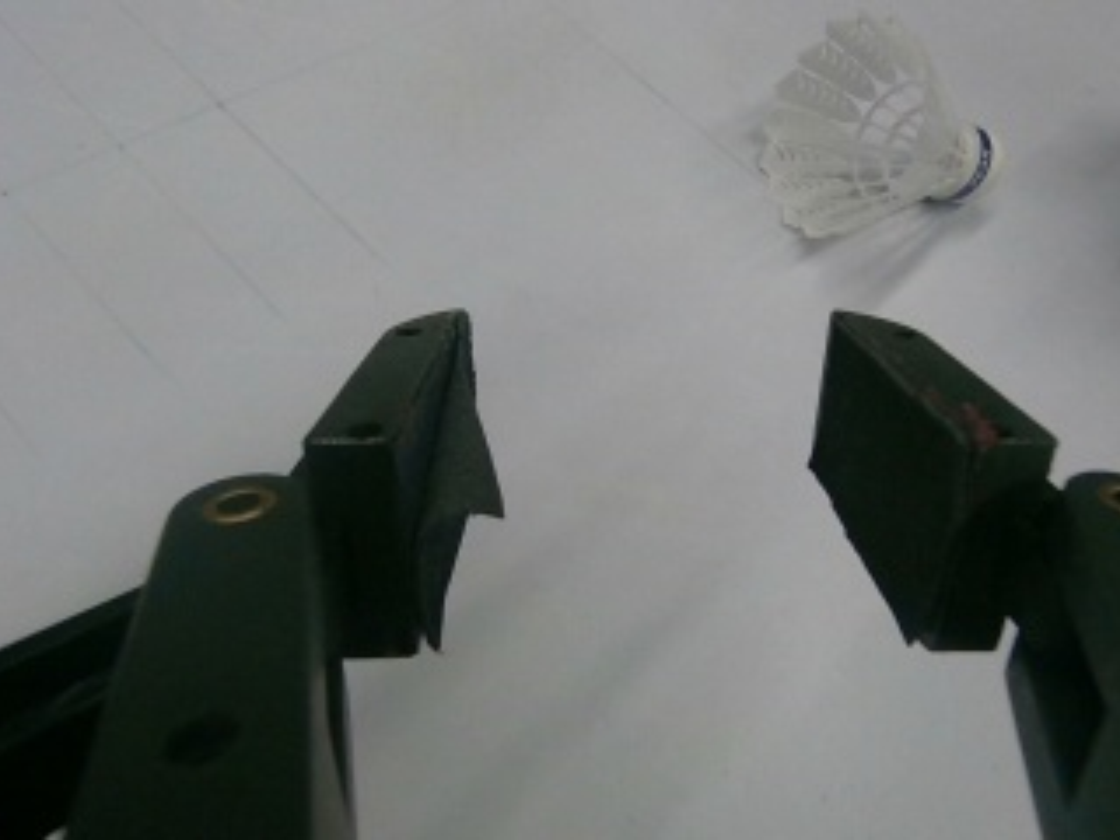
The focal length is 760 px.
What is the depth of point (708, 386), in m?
0.21
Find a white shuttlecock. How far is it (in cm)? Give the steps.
Location: (869, 148)
Endpoints: (763, 149), (945, 98)
Size in the image = sqrt((945 - 763)**2 + (149 - 98)**2) = 189 px
Physical size ~ 6.0 cm
Distance from the camera = focal length * physical size / size in the image = 760 * 6.0 / 189 = 24.1 cm
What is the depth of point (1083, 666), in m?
0.07
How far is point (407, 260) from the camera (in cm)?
20.7
